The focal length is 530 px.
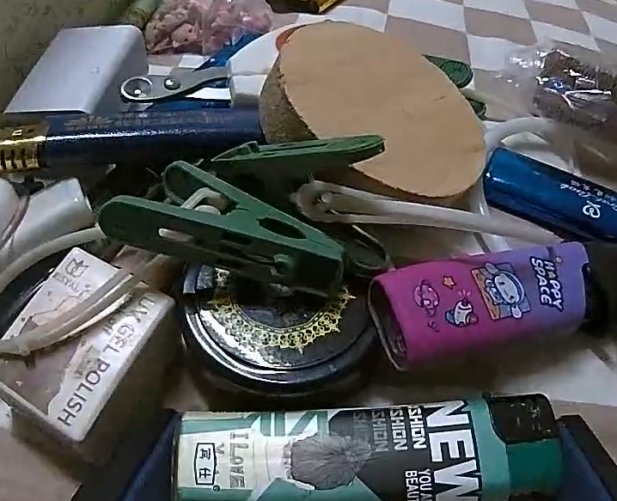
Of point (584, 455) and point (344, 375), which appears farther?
point (344, 375)

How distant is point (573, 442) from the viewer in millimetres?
89

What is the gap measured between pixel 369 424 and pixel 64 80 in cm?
13.5

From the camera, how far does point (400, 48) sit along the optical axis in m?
0.16

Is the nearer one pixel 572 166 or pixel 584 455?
pixel 584 455

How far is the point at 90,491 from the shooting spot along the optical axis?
3.15 inches

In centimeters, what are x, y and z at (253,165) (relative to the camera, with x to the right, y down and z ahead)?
(-1.3, -2.0, 12.1)

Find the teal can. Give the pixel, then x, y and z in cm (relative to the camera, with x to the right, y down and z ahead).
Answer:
[367,459], at (1.1, 3.9, 9.4)

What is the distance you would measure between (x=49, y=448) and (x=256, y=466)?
4.8cm

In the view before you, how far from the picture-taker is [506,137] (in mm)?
170

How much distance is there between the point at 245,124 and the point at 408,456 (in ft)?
0.31

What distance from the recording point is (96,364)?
0.324 ft

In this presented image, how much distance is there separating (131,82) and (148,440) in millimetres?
106

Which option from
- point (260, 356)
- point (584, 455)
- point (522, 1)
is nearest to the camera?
point (584, 455)

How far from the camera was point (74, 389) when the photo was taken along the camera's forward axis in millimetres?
95

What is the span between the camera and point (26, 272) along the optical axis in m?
0.12

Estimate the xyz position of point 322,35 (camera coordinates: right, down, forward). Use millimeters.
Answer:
(3, -64, 149)

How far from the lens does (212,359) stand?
0.10 m
